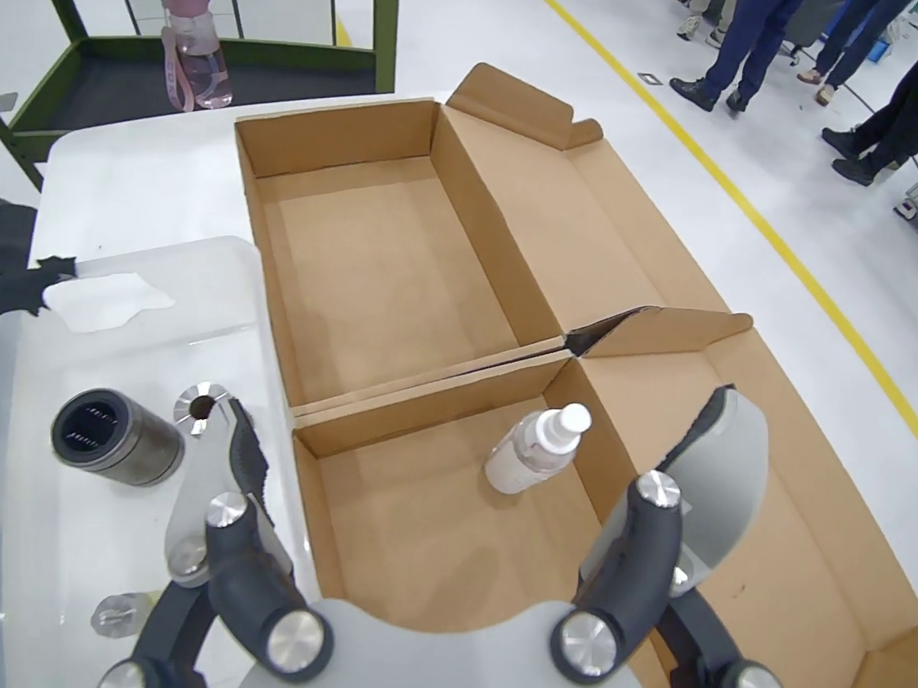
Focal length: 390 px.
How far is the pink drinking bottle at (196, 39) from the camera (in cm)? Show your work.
Physical span: about 9.7 cm
Opposite edges: (163, 46), (217, 36)
Span in the image = sqrt((217 - 163)^2 + (46 - 36)^2) = 55 px
Distance = focal length * physical span / span in the image = 390 * 9.7 / 55 = 68.8 cm
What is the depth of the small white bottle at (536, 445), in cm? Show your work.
Physical span: about 4.0 cm
Opposite edges: (516, 423), (561, 472)
Span in the image = sqrt((561 - 516)^2 + (472 - 423)^2) = 67 px
Distance = focal length * physical span / span in the image = 390 * 4.0 / 67 = 23.3 cm
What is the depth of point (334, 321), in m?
0.365
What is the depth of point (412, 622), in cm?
27.0
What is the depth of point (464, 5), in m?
1.981
